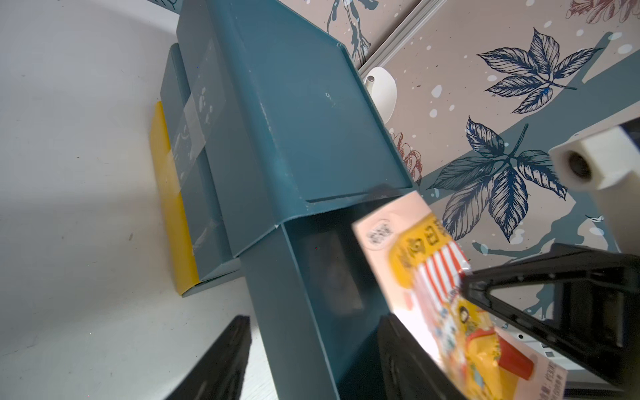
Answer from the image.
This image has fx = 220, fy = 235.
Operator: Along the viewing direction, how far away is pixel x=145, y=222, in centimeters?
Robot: approx. 26.5 centimeters
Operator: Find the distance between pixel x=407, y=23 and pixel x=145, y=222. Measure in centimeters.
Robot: approx. 87.9 centimeters
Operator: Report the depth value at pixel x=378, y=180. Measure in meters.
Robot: approx. 0.199 meters
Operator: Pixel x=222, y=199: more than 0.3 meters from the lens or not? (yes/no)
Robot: no
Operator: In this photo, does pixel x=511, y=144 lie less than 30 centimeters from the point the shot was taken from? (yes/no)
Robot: no
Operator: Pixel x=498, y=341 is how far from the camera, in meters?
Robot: approx. 0.148 meters
